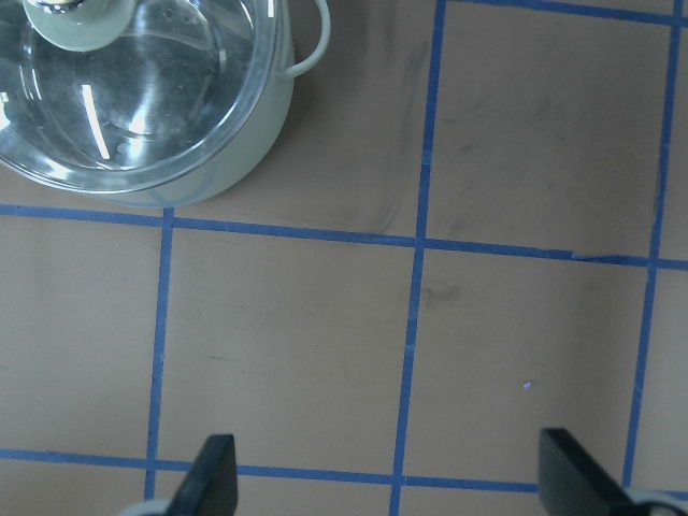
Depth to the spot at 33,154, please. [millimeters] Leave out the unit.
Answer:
344
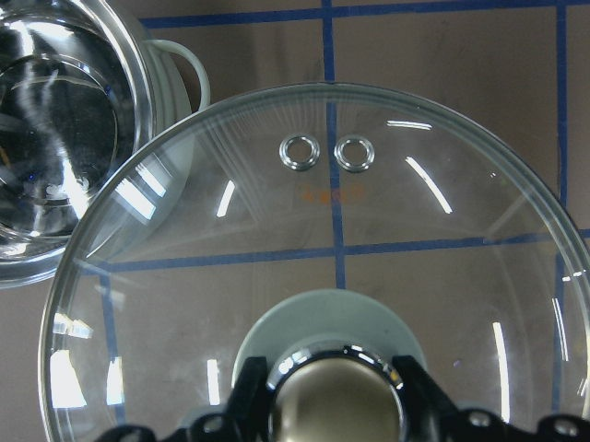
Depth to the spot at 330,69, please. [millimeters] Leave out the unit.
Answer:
421
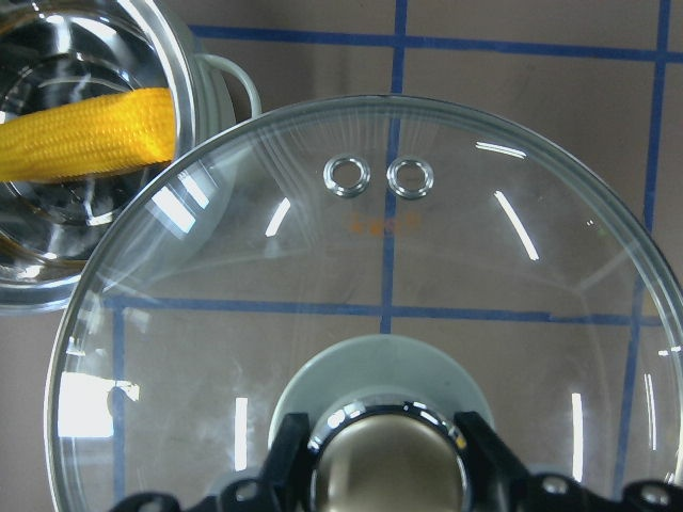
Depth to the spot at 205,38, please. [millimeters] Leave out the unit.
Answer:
424
